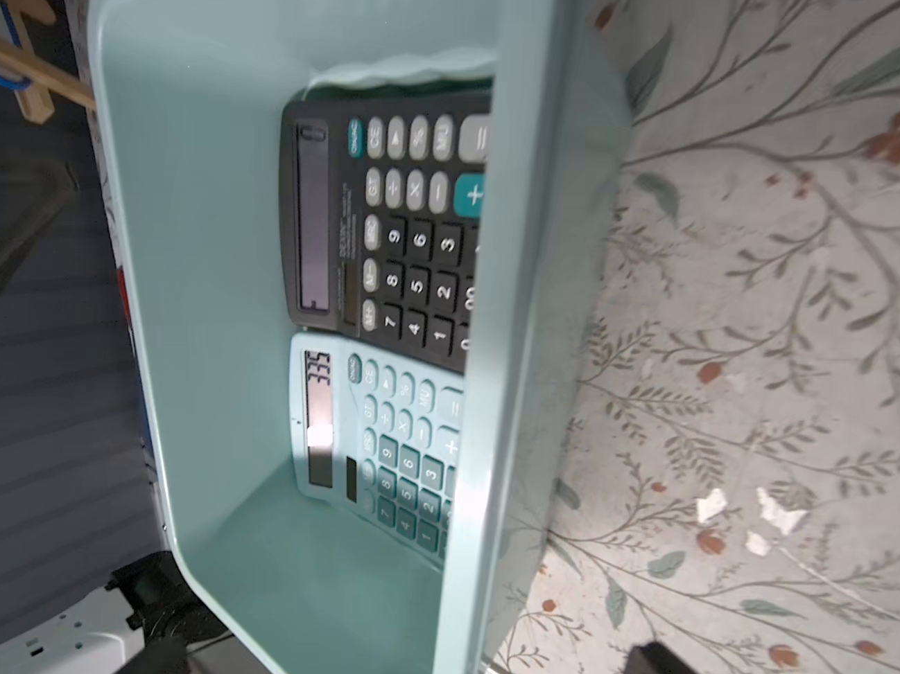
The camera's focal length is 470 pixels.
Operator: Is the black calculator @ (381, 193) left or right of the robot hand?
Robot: left
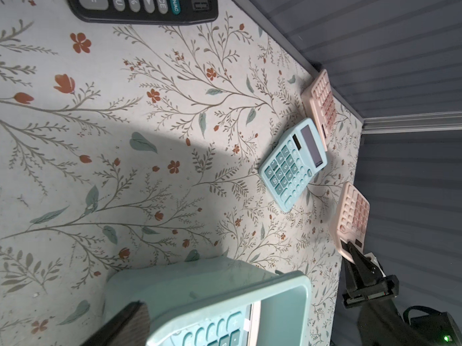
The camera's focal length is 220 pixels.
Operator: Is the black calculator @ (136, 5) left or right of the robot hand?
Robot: left
